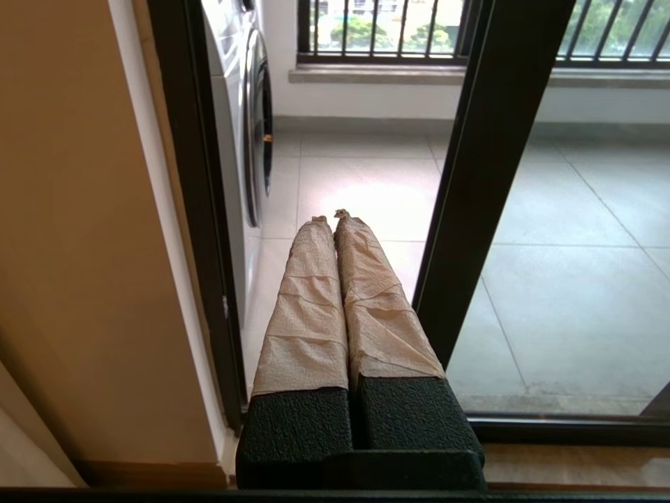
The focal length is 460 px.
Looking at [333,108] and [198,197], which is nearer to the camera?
[198,197]

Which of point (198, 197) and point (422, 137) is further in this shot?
point (422, 137)

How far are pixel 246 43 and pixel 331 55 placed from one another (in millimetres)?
1463

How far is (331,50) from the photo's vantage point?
2.407 m

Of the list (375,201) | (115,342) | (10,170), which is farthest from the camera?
(375,201)

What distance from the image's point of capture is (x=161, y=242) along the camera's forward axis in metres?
0.558

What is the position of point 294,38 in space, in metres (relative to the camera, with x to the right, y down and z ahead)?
(-0.205, -1.056, 2.248)

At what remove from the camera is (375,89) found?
89.95 inches

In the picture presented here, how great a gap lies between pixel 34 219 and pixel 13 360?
1.162 feet

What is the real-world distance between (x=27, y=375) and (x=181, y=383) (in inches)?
11.44

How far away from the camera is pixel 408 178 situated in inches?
79.56

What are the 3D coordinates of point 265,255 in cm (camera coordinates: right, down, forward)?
(-24.6, 1.4, 158.5)

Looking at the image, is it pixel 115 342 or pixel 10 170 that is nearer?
pixel 10 170

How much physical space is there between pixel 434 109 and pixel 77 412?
2.079 m

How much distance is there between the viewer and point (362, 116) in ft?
7.789

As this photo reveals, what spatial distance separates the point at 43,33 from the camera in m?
0.400

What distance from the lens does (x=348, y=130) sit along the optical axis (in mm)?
2343

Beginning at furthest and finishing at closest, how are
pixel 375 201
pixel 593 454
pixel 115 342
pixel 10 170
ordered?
pixel 375 201 > pixel 593 454 > pixel 115 342 > pixel 10 170

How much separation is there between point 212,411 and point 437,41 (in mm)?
2199

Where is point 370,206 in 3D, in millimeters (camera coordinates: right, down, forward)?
(142, -182, 1872)

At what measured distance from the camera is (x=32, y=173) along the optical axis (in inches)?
19.59

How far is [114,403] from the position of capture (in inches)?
31.42

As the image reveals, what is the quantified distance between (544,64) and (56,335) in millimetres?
769
